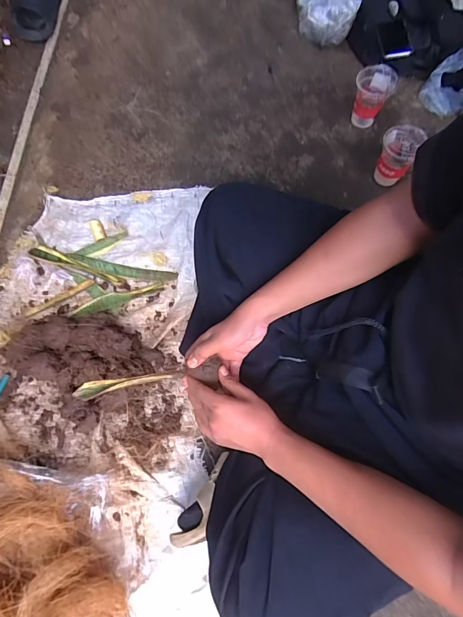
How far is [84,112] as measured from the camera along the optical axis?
3.135 ft

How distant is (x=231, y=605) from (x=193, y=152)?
0.894 m

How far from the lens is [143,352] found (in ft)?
2.349

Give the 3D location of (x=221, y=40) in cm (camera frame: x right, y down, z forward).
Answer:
(-2.9, -80.8, 109.3)

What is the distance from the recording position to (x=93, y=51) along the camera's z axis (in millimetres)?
1038

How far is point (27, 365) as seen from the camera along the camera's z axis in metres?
0.699

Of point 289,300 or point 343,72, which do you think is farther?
point 343,72

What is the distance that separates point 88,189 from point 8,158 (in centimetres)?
22.6

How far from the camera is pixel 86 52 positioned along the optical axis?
1.033 m

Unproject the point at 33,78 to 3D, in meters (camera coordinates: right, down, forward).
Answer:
(-0.545, -0.635, 1.002)

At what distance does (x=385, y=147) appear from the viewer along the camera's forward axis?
797 millimetres

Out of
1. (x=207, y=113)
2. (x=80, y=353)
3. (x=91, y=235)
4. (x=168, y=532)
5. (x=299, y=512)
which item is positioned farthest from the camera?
(x=207, y=113)

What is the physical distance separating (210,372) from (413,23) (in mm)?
1200

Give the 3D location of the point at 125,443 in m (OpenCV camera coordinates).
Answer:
(-0.193, 0.247, 0.664)

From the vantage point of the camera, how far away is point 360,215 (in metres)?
0.449

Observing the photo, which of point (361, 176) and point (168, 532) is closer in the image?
point (168, 532)

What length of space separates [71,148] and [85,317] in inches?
18.88

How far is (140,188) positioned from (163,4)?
714mm

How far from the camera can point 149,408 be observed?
2.287 ft

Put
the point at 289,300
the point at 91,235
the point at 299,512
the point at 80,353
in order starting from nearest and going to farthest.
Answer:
the point at 299,512
the point at 289,300
the point at 80,353
the point at 91,235

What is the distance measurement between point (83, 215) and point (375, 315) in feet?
2.301

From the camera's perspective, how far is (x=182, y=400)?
27.59 inches

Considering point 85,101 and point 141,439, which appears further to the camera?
point 85,101
